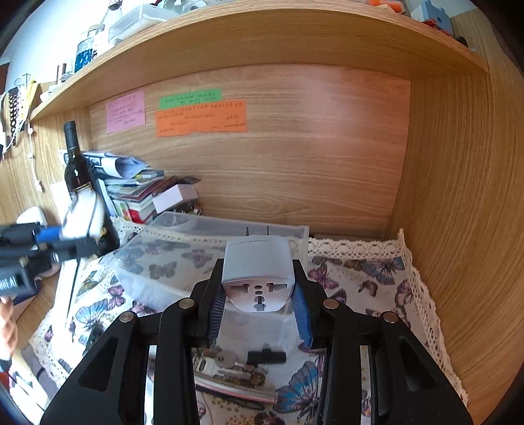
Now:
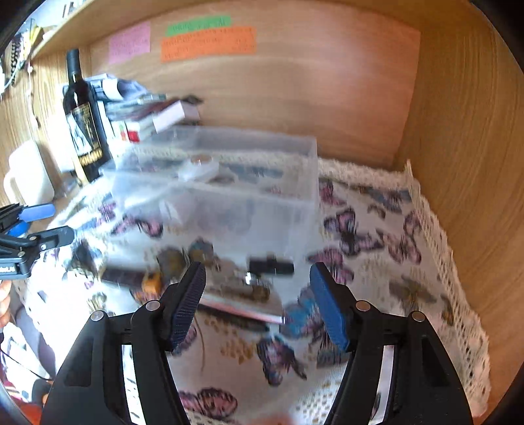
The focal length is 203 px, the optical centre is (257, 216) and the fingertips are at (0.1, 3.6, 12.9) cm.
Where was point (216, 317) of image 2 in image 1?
[221, 399]
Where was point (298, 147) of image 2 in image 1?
[291, 233]
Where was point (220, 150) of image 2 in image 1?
[218, 235]
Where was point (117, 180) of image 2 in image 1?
[122, 264]
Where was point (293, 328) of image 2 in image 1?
[285, 406]
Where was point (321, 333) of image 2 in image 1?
[308, 408]
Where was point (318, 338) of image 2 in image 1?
[305, 412]
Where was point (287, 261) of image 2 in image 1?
[280, 350]
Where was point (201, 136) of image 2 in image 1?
[199, 221]
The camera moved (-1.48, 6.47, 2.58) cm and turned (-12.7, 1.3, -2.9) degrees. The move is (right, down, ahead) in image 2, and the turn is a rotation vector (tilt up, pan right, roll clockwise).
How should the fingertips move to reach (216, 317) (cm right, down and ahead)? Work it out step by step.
Match in image 1: (221, 399)
Lens distortion: too large to triangulate
Depth ≈ 15.4 cm
Right of the camera ≈ -3.5 cm
Down from the camera ≈ 8.6 cm
Offset = (right, down, depth) - fingertips = (-3.5, 8.6, 15.4) - (0.1, 3.6, 12.9) = (-3.6, 5.0, 2.5) cm
If I closed now, would that point be between the fingertips? no
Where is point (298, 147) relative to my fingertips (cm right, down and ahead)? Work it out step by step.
Match in image 1: (291, 233)
Lens distortion: too large to triangulate
Depth ≈ 28.9 cm
Right of the camera ≈ 6.2 cm
Down from the camera ≈ -10.5 cm
Offset = (right, down, depth) - fingertips = (6.2, -10.5, 28.9) - (0.1, 3.6, 12.9) = (6.1, -14.1, 16.0) cm
If I closed now, would that point be between the fingertips? no
